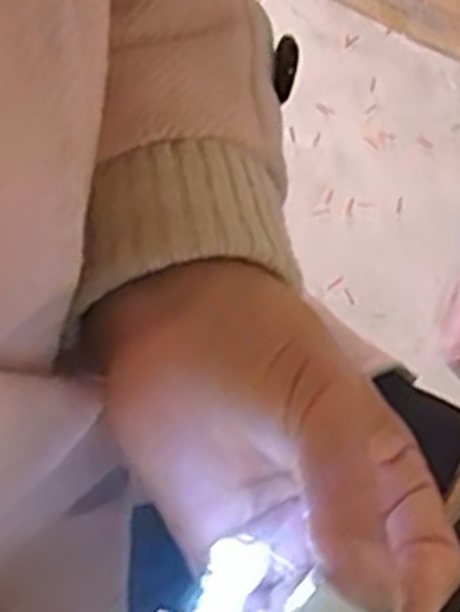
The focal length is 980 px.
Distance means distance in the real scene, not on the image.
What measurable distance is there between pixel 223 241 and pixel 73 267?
0.143ft

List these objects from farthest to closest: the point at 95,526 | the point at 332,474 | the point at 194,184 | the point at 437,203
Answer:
the point at 437,203
the point at 95,526
the point at 194,184
the point at 332,474

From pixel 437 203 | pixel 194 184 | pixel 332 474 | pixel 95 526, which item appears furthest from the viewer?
pixel 437 203

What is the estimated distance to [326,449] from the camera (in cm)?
25.2

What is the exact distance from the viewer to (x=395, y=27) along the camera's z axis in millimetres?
1244

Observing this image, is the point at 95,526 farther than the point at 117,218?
Yes

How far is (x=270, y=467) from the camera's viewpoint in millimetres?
293

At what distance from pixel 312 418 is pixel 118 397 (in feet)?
0.207

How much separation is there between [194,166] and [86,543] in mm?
161

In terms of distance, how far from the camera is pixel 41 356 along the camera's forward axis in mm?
297

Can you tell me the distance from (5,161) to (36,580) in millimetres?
191

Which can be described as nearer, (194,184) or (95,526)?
(194,184)

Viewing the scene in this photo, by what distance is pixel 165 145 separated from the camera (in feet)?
1.035

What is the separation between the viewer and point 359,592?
0.227 meters

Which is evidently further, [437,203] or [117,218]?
[437,203]

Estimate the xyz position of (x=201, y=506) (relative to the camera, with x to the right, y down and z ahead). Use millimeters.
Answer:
(-8, 57, 291)

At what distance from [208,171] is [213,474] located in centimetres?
9.4

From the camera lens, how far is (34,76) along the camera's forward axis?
255 millimetres

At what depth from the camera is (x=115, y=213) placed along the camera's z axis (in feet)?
1.018

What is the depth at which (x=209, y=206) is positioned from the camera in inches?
11.91

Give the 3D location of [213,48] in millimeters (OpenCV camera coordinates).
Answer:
(-6, -91, 345)

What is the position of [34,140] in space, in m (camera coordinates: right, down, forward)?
(-0.050, -0.043, 0.259)
